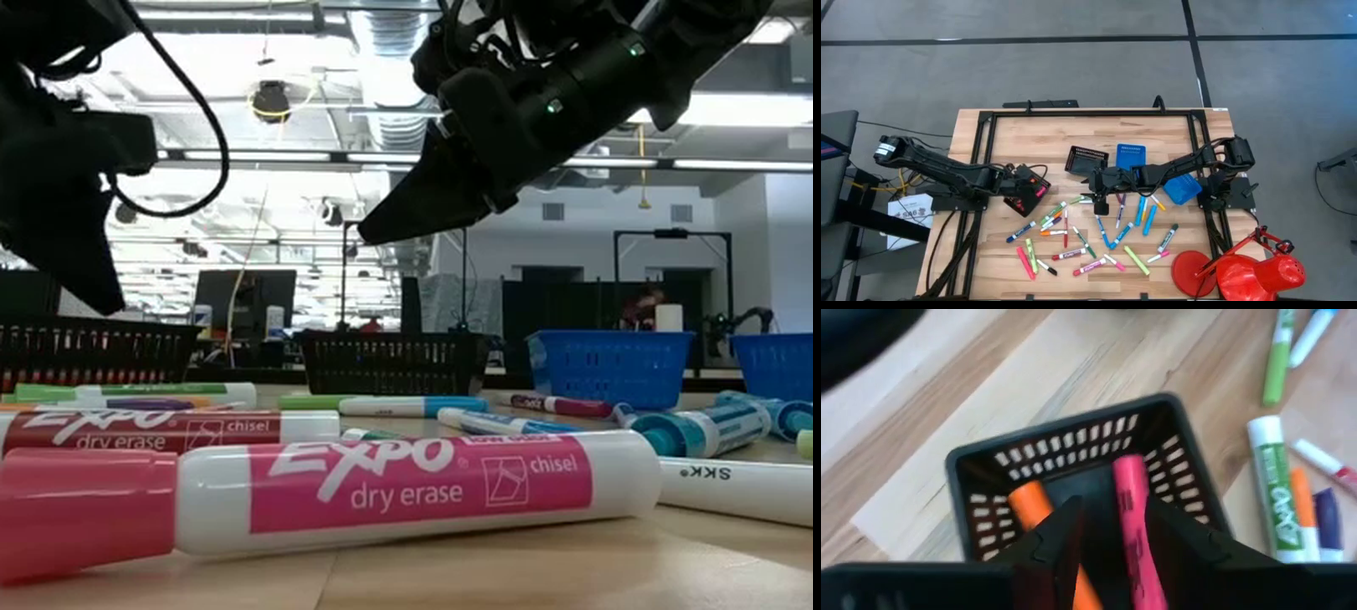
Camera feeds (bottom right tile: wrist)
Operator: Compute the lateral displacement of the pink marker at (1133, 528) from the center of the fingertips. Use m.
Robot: 0.01 m right
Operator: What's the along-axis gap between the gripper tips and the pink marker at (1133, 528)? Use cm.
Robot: 2 cm
